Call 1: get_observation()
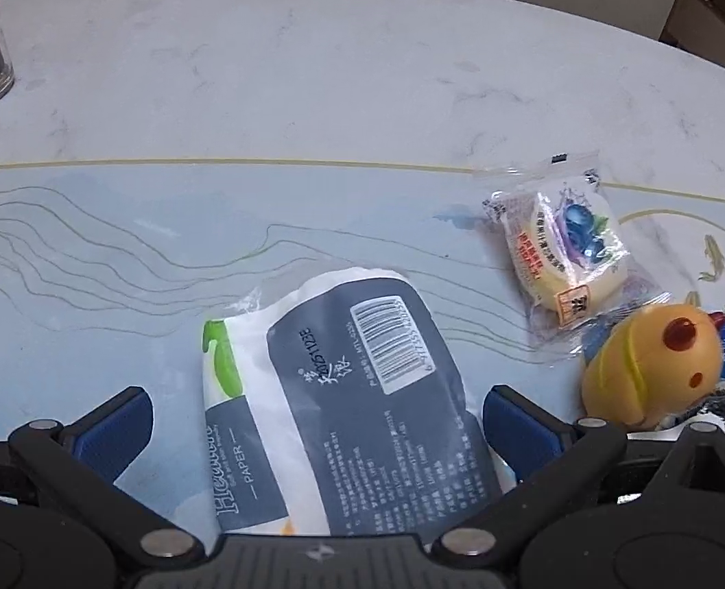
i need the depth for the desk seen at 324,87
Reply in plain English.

The depth of the desk seen at 324,87 is 342 mm.

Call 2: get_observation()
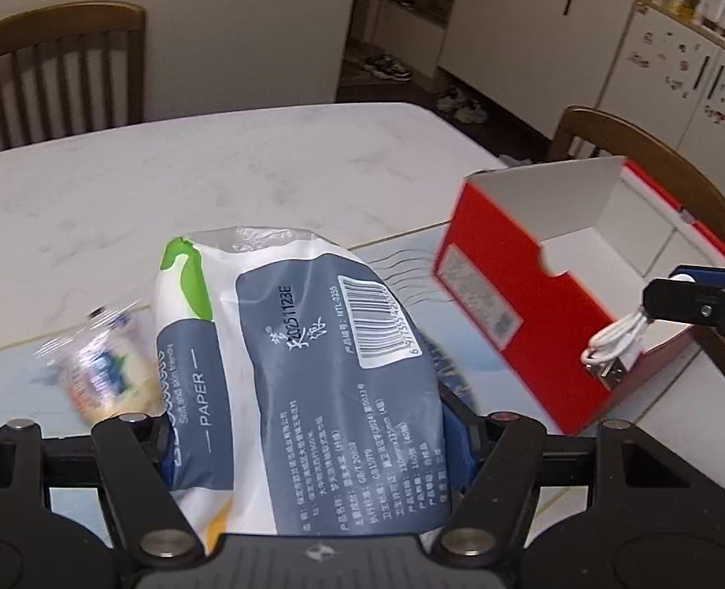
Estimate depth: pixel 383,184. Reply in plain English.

Along the camera's viewing axis, pixel 383,184 is 591 mm out.

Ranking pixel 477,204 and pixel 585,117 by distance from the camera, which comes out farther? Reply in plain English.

Of pixel 477,204 and pixel 585,117, the more remote from the camera is pixel 585,117.

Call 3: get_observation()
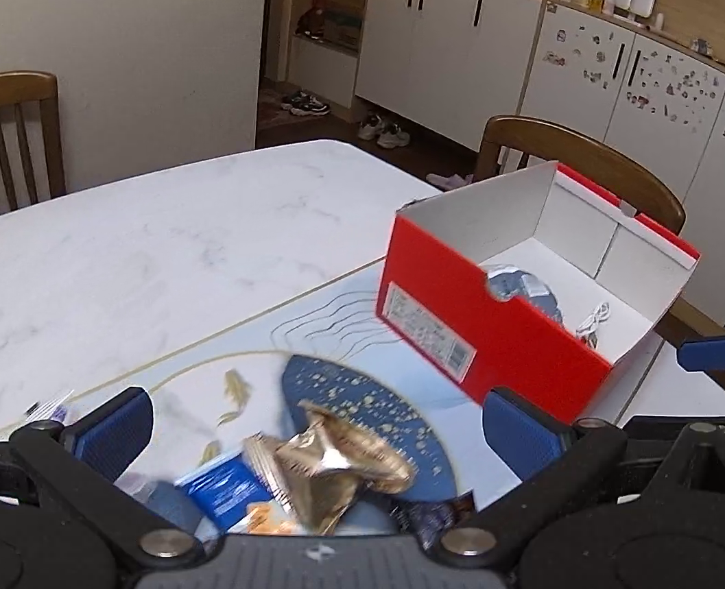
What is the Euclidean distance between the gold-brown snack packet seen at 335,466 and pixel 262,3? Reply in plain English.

A straight line from the gold-brown snack packet seen at 335,466 to pixel 262,3 would be 1317 mm long.

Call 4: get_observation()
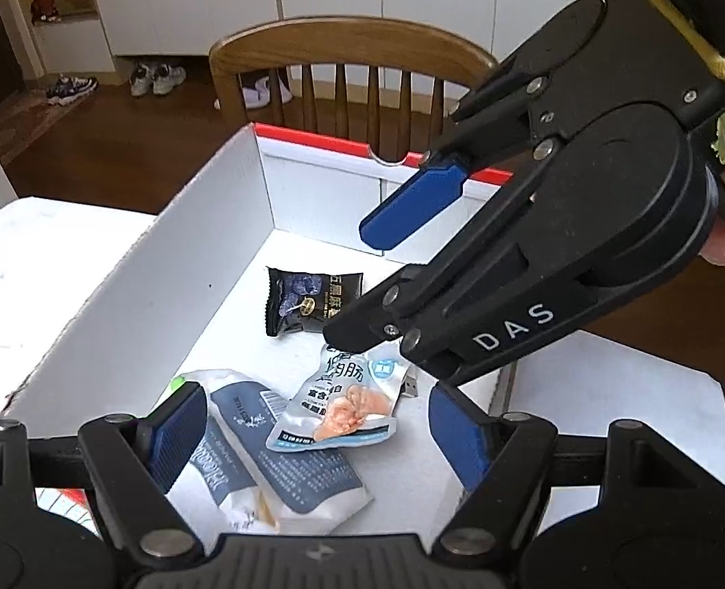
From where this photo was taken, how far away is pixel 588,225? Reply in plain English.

The depth at pixel 588,225 is 97 mm.

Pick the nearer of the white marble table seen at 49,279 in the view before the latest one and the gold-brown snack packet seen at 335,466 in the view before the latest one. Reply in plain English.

In the depth comparison of the white marble table seen at 49,279 in the view before the latest one and the gold-brown snack packet seen at 335,466 in the view before the latest one, the closer one is the gold-brown snack packet.

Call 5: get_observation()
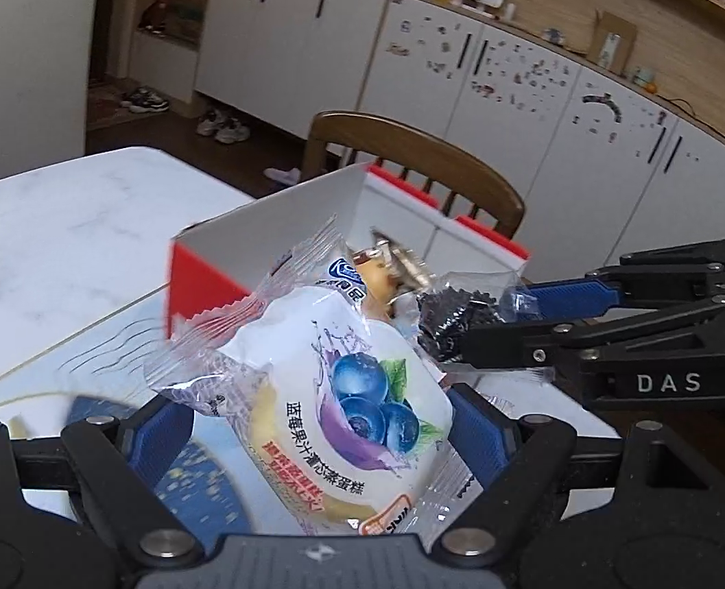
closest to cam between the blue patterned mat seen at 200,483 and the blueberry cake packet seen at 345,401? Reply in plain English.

When the blue patterned mat seen at 200,483 and the blueberry cake packet seen at 345,401 are compared by distance to the camera, the closer is the blueberry cake packet.

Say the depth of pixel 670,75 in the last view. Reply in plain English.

In camera coordinates, pixel 670,75 in the last view has a depth of 1719 mm.

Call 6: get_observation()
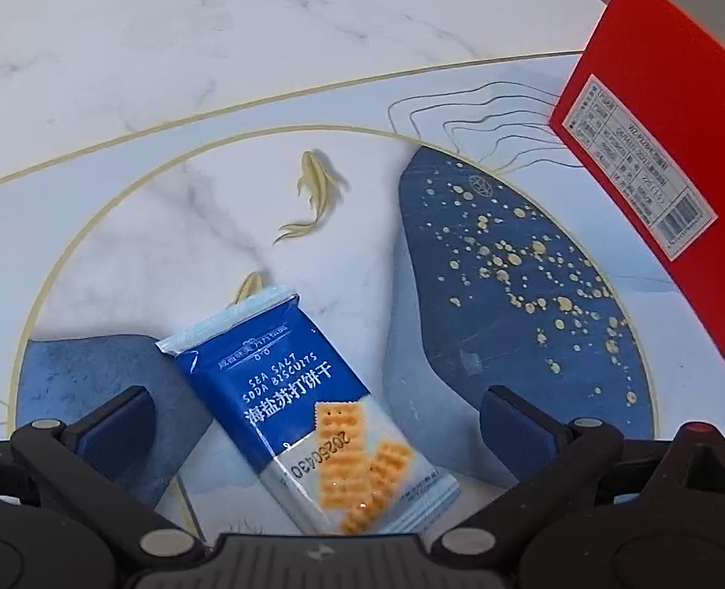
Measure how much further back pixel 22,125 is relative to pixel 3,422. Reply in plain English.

With pixel 3,422 set to zero depth, pixel 22,125 sits at 63 mm.

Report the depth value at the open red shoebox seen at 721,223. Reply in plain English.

By my estimate, the open red shoebox seen at 721,223 is 198 mm from the camera.

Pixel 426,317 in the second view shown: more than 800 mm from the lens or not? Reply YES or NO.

NO

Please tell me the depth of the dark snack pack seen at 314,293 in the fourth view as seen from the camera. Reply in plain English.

In camera coordinates, the dark snack pack seen at 314,293 in the fourth view has a depth of 357 mm.

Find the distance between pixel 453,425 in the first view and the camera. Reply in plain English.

Pixel 453,425 in the first view is at a depth of 155 mm.

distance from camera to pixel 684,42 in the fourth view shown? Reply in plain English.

From where the picture was taken, pixel 684,42 in the fourth view shown is about 98 mm away.

